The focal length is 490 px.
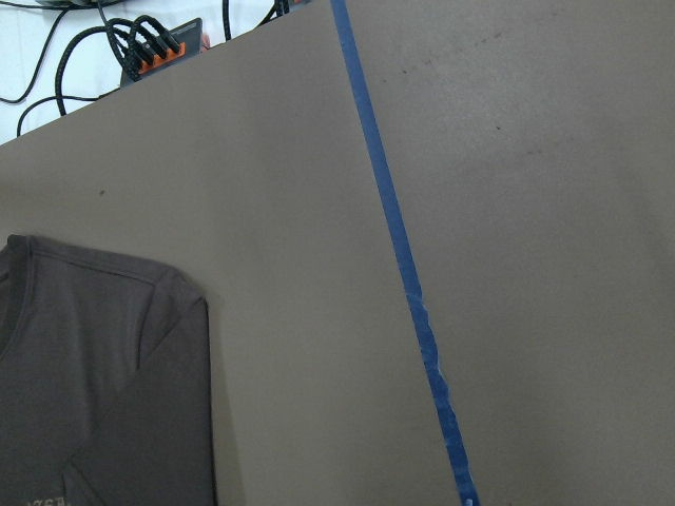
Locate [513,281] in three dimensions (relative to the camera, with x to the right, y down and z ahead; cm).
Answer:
(10.1, 1.8, 28.4)

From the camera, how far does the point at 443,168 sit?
12.03 inches

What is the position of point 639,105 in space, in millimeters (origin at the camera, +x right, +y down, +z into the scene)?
(172, -83, 278)

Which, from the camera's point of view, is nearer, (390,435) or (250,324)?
(390,435)

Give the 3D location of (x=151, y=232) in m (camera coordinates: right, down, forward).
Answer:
(-0.140, -0.014, 0.365)

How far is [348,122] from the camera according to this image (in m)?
0.329

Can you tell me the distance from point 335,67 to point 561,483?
0.290 meters

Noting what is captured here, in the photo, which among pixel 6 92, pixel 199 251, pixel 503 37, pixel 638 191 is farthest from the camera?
pixel 6 92

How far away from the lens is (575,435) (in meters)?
0.263

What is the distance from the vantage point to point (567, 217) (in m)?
0.280

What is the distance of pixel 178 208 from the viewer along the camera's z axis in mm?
360

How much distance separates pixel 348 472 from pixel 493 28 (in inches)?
11.45

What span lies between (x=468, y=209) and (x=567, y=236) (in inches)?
2.27

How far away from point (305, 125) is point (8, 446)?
33.2cm

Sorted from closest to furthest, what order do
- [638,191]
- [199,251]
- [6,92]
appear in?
1. [638,191]
2. [199,251]
3. [6,92]

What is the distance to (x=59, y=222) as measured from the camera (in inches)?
15.42

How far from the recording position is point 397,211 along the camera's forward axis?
0.310 m

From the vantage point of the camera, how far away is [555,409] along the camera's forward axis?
0.878 feet

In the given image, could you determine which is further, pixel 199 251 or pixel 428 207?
pixel 199 251

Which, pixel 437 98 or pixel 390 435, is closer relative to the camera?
pixel 390 435

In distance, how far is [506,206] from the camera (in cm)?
29.1

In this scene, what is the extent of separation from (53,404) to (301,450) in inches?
7.90

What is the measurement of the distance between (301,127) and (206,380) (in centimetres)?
18.5
